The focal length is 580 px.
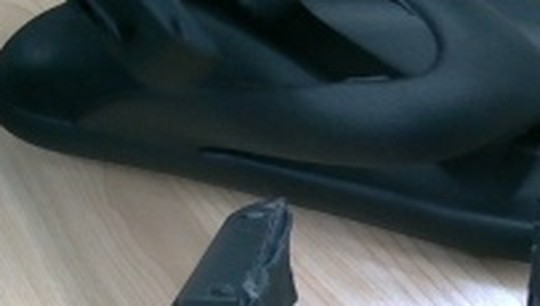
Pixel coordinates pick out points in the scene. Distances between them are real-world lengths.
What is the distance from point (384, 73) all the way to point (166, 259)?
10.5 cm

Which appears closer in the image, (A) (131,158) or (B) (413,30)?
(B) (413,30)

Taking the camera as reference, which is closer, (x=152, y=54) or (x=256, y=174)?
(x=152, y=54)

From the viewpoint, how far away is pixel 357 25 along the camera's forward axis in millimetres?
183

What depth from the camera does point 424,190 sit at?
18.0cm

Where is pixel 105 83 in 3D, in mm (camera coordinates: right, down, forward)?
(-58, -24, 223)

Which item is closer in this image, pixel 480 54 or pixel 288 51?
pixel 480 54

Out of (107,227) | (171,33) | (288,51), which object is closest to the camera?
(171,33)

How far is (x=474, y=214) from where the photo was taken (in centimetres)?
17.1

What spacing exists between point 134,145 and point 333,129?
0.303ft

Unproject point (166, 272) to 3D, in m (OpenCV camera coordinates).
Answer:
(-0.036, 0.043, 0.213)

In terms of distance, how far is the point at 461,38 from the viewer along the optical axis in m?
0.17

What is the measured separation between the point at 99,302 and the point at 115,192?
0.05 meters

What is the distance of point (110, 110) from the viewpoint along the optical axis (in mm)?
226

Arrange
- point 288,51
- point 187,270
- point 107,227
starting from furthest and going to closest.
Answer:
point 107,227
point 187,270
point 288,51

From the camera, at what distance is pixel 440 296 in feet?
0.57

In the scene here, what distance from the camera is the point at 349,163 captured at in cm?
17.4

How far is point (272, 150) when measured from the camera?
18.9 centimetres

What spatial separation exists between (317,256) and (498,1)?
0.12 meters

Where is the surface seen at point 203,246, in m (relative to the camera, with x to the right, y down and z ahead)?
(-0.023, 0.034, 0.215)

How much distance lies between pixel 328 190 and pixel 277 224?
0.11 metres

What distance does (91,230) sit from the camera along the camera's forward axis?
236mm

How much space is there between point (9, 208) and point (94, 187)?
1.47 inches
